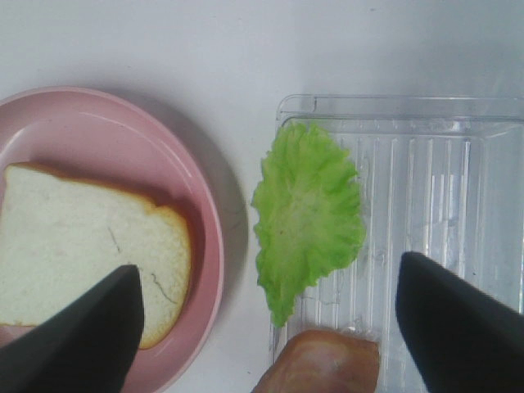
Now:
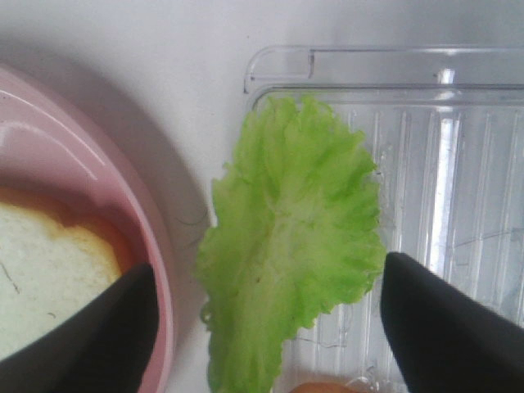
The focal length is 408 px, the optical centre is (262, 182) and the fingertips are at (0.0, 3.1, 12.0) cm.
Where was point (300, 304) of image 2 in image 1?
[307, 268]
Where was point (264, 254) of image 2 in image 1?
[283, 225]
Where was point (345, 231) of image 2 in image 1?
[337, 216]
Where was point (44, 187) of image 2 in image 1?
[140, 185]
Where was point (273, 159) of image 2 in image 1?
[292, 160]
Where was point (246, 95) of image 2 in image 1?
[277, 121]
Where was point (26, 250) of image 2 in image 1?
[129, 222]
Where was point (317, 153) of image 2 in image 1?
[319, 161]
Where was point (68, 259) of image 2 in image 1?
[156, 228]
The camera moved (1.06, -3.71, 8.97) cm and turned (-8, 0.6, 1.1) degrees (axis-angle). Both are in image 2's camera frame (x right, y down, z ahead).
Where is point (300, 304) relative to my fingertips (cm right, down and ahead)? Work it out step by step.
Match in image 1: (307, 268)
Lens distortion: small
Corrected for the turn = (307, 268) rotated by (8, -0.6, -1.1) degrees = (303, 209)
Parallax in y = 209 − 304 = -95 px
Pixels from centre = 209 − 182 = 27 px
Depth = (focal length × move down − pixels from centre × move ahead) ÷ parallax = (408 × (-3.71) − 27 × 8.97) ÷ (-95) = (-1513.68 − 242.19) ÷ (-95) = -1755.87 ÷ (-95) = 18.5 cm
Right of the camera = (x − centre x) × depth ÷ focal length = (300 − 262) × 18.5 ÷ 408 = 1.7 cm
Down from the camera = (y − centre y) × depth ÷ focal length = (304 − 182) × 18.5 ÷ 408 = 5.5 cm
From the fingertips = (right, down, depth) − fingertips = (1.7, 5.5, 18.5) − (0.0, 3.1, 12.0) = (1.7, 2.4, 6.5) cm
Would closing now pinch that exact spot? no
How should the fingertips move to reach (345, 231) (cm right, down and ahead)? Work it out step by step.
Match in image 1: (337, 216)
Lens distortion: small
Corrected for the turn = (337, 216) rotated by (8, -0.6, -1.1) degrees = (333, 158)
Parallax in y = 158 − 231 = -73 px
Pixels from centre = 158 − 182 = -24 px
Depth = (focal length × move down − pixels from centre × move ahead) ÷ parallax = (408 × (-3.71) − (-24) × 8.97) ÷ (-73) = (-1513.68 − (-215.28)) ÷ (-73) = -1298.4 ÷ (-73) = 17.8 cm
Right of the camera = (x − centre x) × depth ÷ focal length = (345 − 262) × 17.8 ÷ 408 = 3.6 cm
Down from the camera = (y − centre y) × depth ÷ focal length = (231 − 182) × 17.8 ÷ 408 = 2.1 cm
From the fingertips = (right, down, depth) − fingertips = (3.6, 2.1, 17.8) − (0.0, 3.1, 12.0) = (3.6, -1.0, 5.8) cm
Would closing now pinch that exact spot? no
